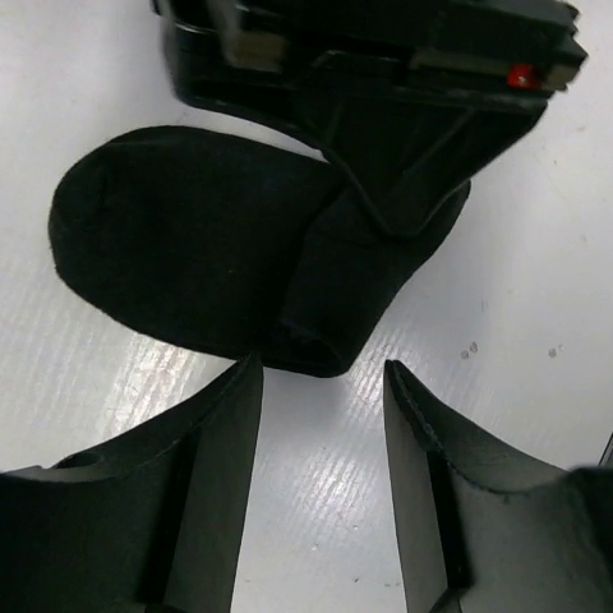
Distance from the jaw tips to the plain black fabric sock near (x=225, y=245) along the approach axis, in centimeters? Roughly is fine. 7 cm.
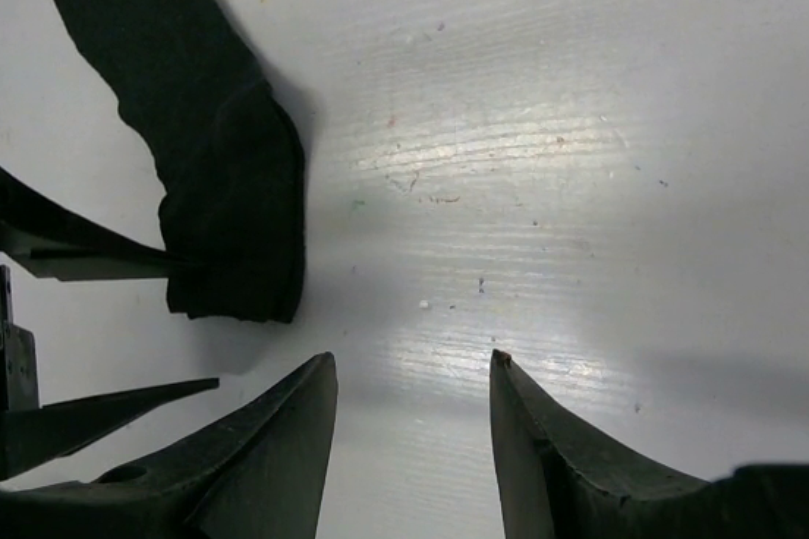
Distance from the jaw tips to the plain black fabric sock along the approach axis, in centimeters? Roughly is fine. 23 cm.
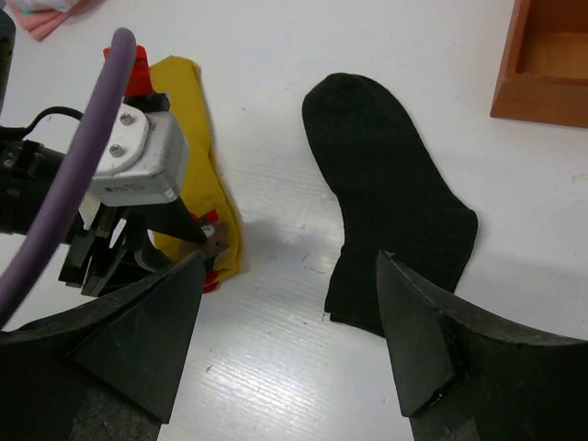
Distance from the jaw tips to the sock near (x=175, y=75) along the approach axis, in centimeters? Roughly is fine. 31 cm.
